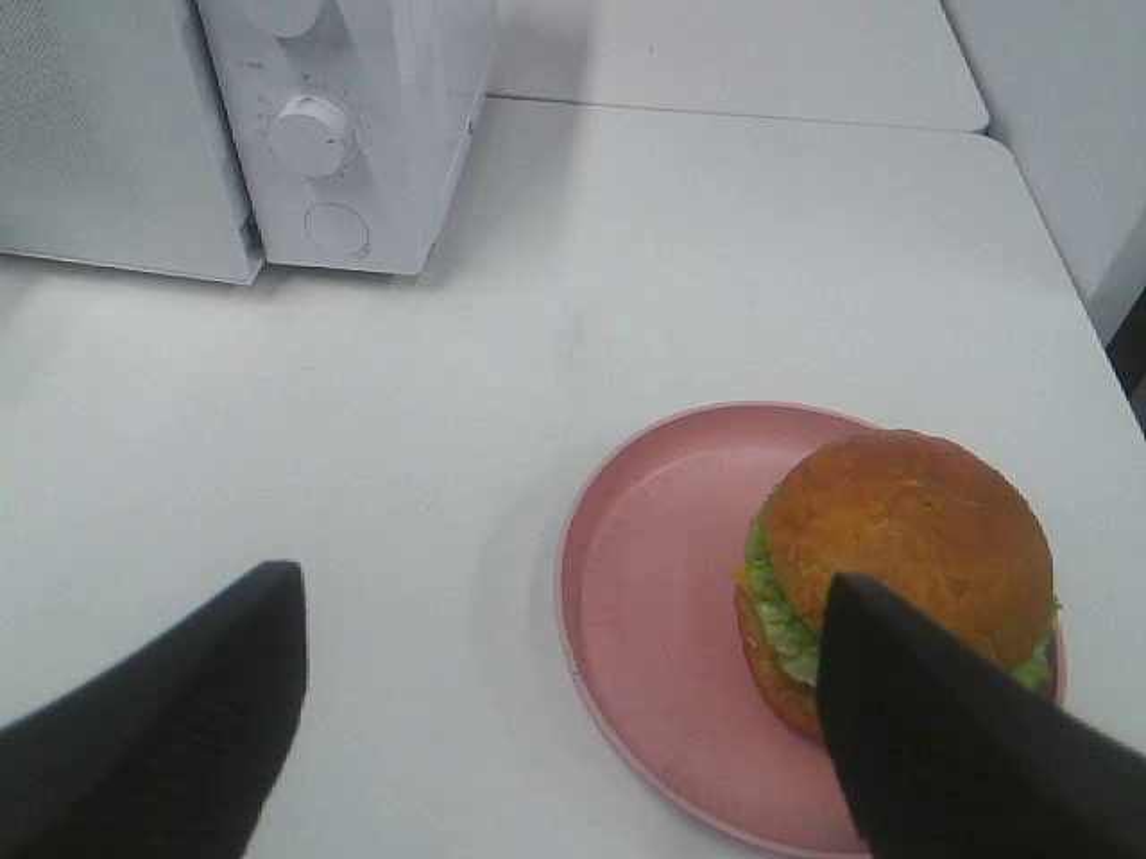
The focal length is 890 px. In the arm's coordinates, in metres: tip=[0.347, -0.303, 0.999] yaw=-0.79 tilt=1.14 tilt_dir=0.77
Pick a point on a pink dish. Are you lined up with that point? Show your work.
Pink dish: at (652, 607)
Spot straight below the gripper: below the image
Error right in the image ≈ 0.047 m
Error up in the image ≈ 0.147 m
Image right, in the arm's axes = (cos(yaw), sin(yaw)) = (cos(-0.79), sin(-0.79)) = (0.704, -0.710)
Image up, in the arm's axes = (-sin(yaw), cos(yaw)) = (0.710, 0.704)
Move = error right × image right + error up × image up = 0.047 × (0.704, -0.710) + 0.147 × (0.710, 0.704) = (0.137, 0.070) m
Target = tip + move = (0.347, -0.303) + (0.137, 0.070) = (0.484, -0.233) m
Distance to move = √(0.137² + 0.070²) = 0.154 m
Lined up (within 0.02 m)? 0.154 ≥ 0.02, so no
